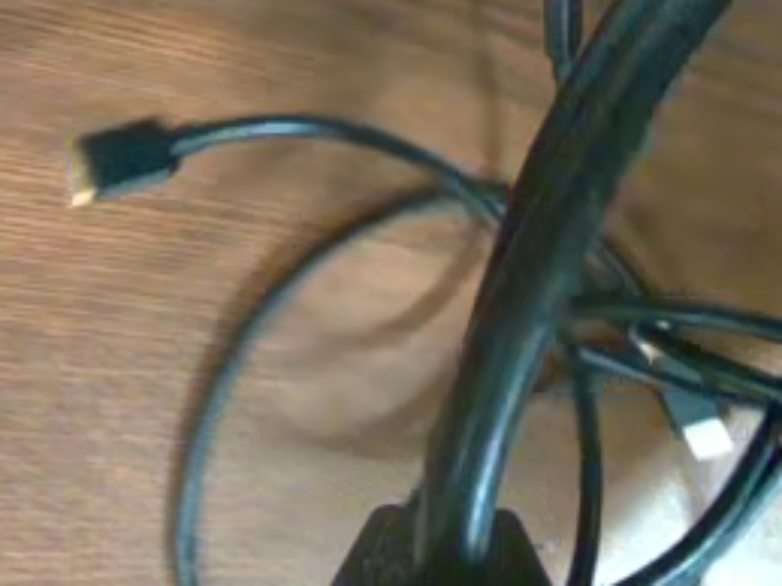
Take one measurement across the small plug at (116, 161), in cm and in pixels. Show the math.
True size ~ 2.9 cm
Edge pixels: (69, 174), (174, 146)
Apparent size = sqrt((174 - 69)**2 + (174 - 146)**2) = 109 px
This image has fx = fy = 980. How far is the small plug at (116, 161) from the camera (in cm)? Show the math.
Distance from the camera = focal length * true size / apparent size = 980 * 2.9 / 109 = 26.1 cm
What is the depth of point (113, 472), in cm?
27.6
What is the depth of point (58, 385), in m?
0.27
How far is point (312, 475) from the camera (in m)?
0.30
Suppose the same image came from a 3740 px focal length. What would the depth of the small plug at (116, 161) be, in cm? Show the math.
Distance from the camera = focal length * true size / apparent size = 3740 * 2.9 / 109 = 99.5 cm
